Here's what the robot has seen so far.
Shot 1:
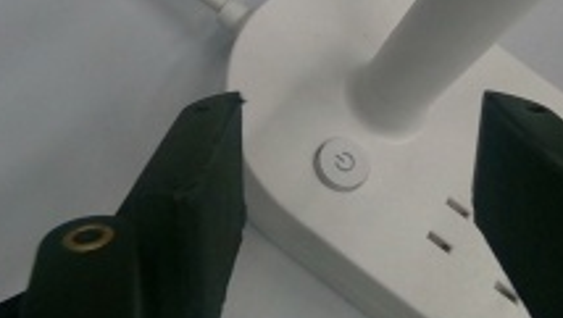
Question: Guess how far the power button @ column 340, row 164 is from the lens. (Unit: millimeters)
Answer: 166

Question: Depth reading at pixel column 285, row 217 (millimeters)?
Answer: 164

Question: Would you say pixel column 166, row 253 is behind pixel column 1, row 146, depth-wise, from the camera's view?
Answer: No.

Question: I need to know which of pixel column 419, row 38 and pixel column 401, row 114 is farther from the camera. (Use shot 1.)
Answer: pixel column 401, row 114

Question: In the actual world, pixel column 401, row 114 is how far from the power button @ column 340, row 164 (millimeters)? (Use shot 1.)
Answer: 23

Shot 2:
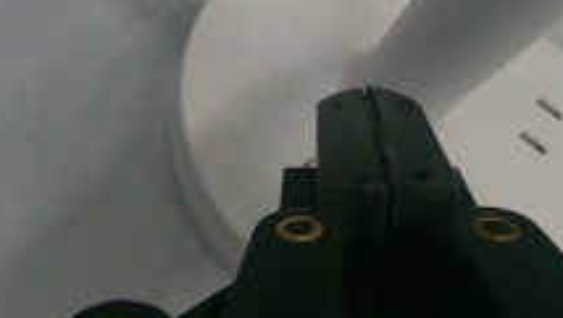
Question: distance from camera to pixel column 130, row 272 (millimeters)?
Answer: 142

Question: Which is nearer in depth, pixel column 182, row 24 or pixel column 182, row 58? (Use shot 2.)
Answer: pixel column 182, row 58

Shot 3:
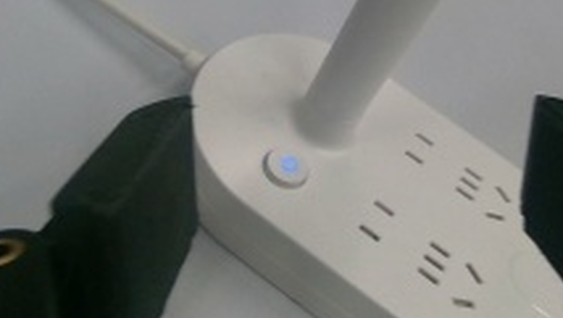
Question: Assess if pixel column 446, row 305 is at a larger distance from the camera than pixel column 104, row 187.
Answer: Yes.

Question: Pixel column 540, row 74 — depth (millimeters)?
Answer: 347

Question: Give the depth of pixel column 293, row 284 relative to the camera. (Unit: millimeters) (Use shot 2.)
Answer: 62

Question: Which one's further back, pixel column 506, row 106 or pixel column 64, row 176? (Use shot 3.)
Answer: pixel column 506, row 106

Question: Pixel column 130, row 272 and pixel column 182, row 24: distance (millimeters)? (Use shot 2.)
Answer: 70

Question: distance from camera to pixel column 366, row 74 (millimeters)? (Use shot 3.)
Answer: 185

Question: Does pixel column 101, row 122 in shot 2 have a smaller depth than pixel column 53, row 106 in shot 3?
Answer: Yes.

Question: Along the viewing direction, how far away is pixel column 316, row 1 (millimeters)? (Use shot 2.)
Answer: 142

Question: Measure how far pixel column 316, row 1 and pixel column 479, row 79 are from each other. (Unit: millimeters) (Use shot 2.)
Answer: 62

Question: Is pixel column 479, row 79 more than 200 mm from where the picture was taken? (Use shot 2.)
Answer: No.

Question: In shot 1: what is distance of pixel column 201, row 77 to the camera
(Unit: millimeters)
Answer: 201

